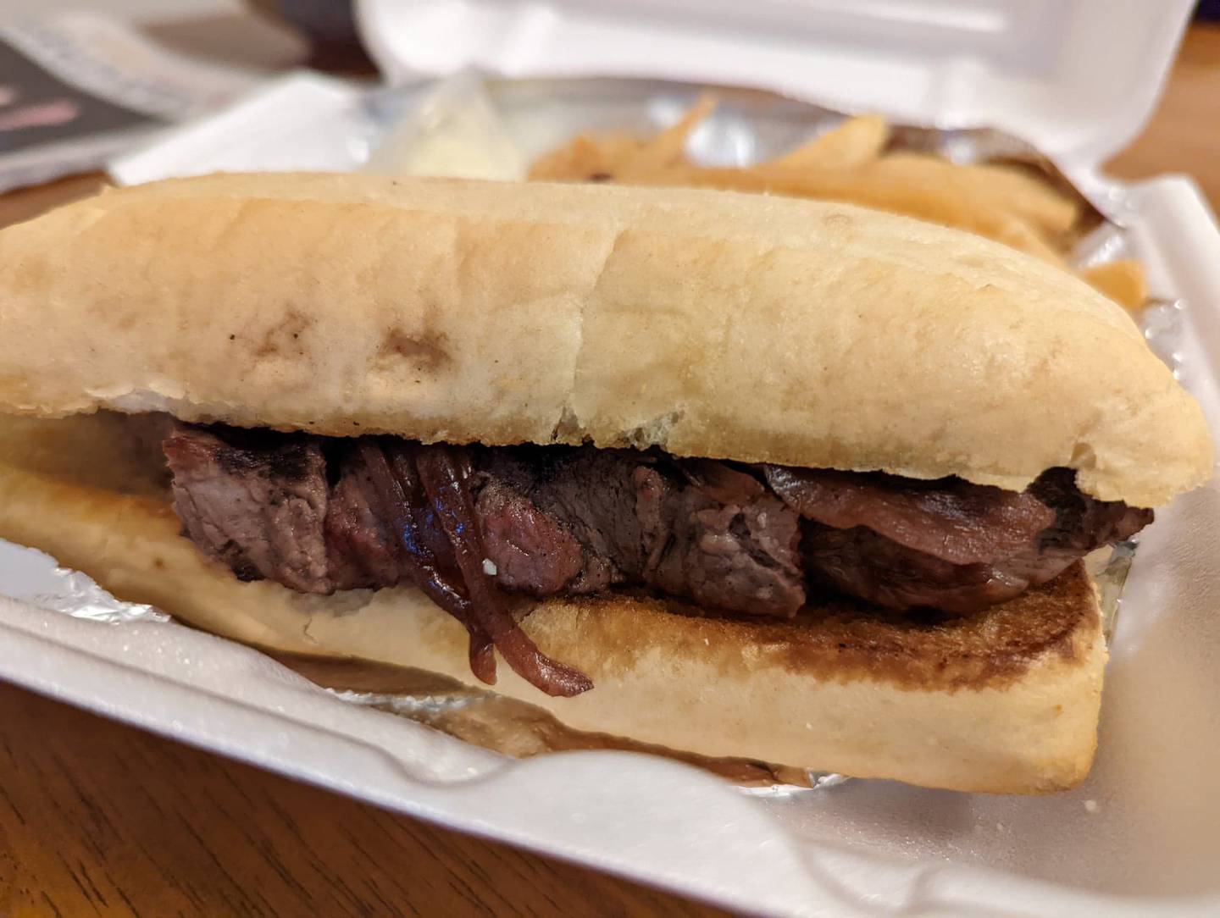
The Euclidean distance from the caramelized onion seen at x=477, y=583 to the surface at x=1063, y=485 measures 7cm.
The caramelized onion seen at x=477, y=583 lies at roughly 14cm from the camera.
The surface at x=1063, y=485 is at a depth of 12cm.
Seen from the camera, the surface at x=936, y=413 lies at a depth of 12cm.
Between the surface at x=47, y=283 and the surface at x=936, y=413, the distance is 11cm.
